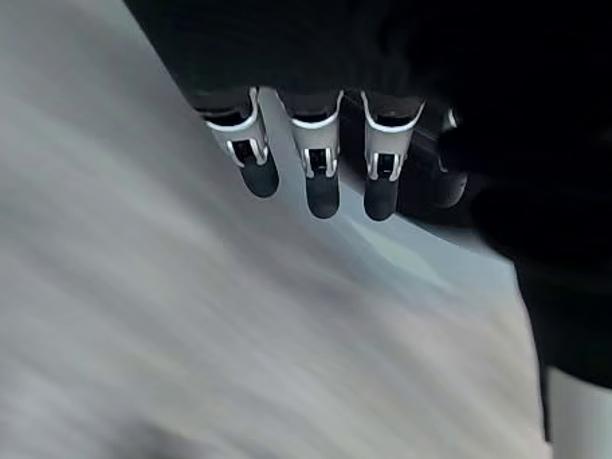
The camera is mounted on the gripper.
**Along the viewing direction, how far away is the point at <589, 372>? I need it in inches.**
About 2.5in.

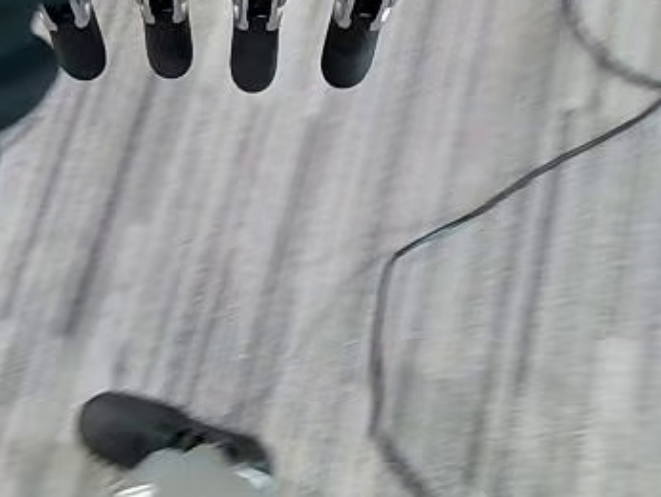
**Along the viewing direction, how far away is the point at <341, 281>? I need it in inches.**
About 23.5in.

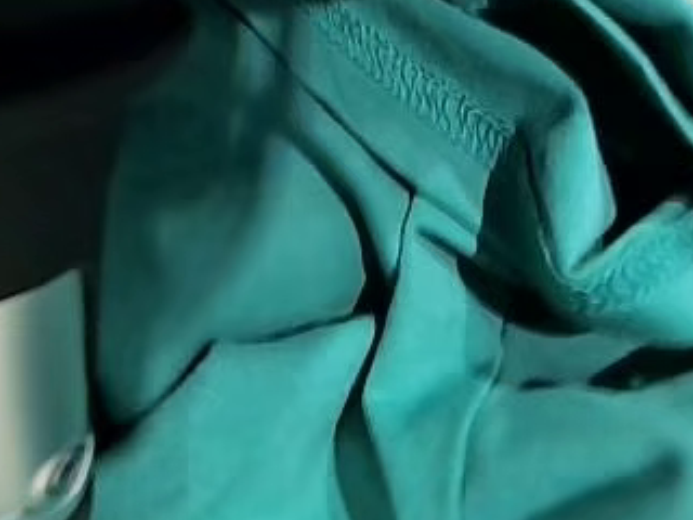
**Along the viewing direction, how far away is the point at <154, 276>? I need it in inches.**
About 4.5in.

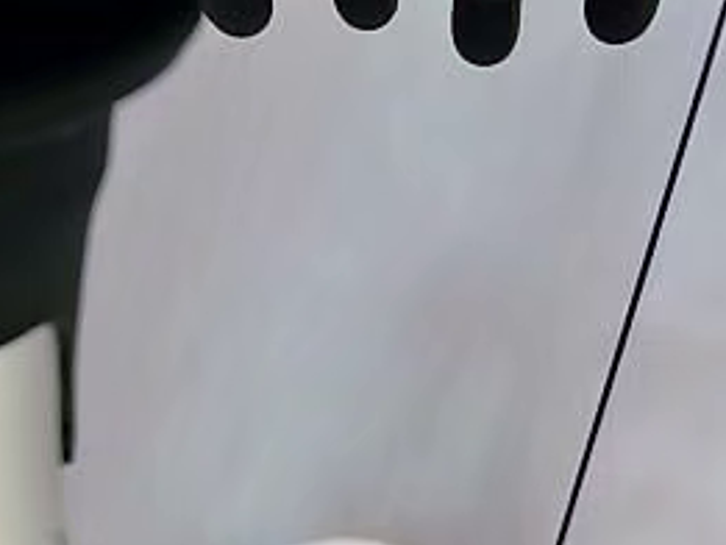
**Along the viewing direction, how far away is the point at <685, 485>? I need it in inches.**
About 20.9in.

